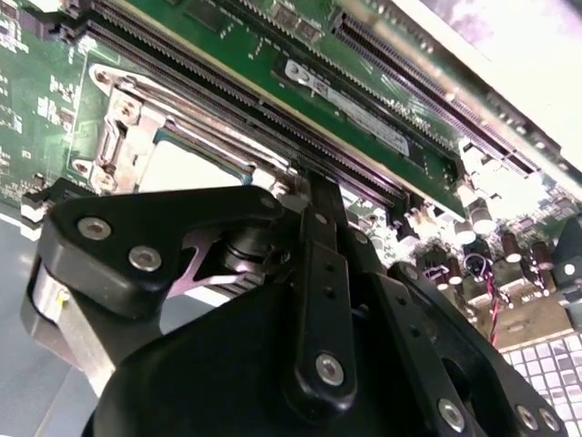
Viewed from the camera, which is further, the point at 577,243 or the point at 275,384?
the point at 577,243

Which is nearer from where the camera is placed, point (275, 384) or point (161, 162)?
point (275, 384)

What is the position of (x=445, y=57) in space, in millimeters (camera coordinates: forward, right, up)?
(46, 20, 20)

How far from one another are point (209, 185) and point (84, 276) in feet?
0.308

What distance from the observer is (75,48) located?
0.415 ft

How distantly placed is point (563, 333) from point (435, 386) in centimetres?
12.5

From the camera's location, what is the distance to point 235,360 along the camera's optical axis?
6.4 centimetres

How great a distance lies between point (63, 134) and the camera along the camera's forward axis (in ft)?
0.516

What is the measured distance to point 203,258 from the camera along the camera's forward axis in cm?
10.4

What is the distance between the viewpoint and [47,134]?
0.159 meters

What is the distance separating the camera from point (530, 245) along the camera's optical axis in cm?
16.6

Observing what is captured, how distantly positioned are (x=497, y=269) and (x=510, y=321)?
1.04 inches

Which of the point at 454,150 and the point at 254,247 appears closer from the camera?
the point at 254,247

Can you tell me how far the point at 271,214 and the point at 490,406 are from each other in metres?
0.073

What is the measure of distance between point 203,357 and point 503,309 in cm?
17.3

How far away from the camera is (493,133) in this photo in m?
0.119

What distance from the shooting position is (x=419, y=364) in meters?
0.072

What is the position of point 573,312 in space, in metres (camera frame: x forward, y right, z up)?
(0.154, 0.122, -0.041)

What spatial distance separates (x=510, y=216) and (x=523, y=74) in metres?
0.130

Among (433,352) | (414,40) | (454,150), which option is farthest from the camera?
(454,150)

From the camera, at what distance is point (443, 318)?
0.102 meters

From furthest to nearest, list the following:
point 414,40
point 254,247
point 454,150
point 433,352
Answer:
point 454,150, point 254,247, point 433,352, point 414,40

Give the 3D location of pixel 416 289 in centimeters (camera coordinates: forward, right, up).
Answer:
(11.2, 3.9, -2.3)
